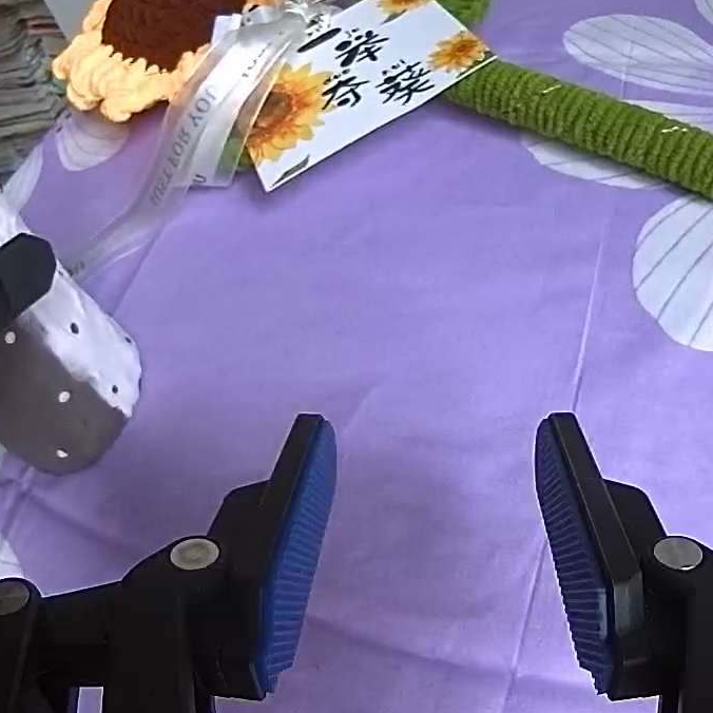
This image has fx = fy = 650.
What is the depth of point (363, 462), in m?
0.189
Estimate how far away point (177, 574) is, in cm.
7.0
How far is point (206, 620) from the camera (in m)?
0.066
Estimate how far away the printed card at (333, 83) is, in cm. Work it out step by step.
True size ≈ 10.4 cm
Opposite edges: (250, 130), (452, 16)
Apparent size = √((452 − 250)² + (130 − 16)²) = 232 px
Depth = focal length × true size ÷ apparent size = 650 × 10.4 ÷ 232 = 29.1 cm
